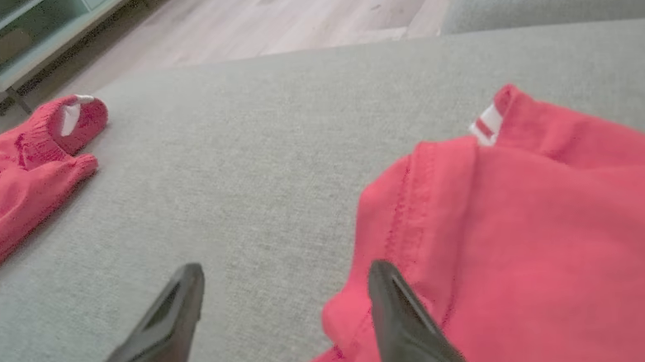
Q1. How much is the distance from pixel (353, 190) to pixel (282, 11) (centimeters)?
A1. Measured in 3D, the distance from pixel (353, 190) to pixel (282, 11) is 150.6 centimeters.

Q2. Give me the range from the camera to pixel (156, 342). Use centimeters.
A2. Seen from the camera, pixel (156, 342) lies at a depth of 7.8 centimeters.

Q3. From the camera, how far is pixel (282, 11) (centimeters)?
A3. The z-distance from the camera to pixel (282, 11) is 157.6 centimeters.

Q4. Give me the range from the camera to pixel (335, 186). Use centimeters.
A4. Measured from the camera, pixel (335, 186) is 21.7 centimeters away.

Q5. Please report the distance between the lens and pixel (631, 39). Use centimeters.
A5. Pixel (631, 39) is at a depth of 25.3 centimeters.

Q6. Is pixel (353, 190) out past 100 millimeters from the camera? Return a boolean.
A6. true

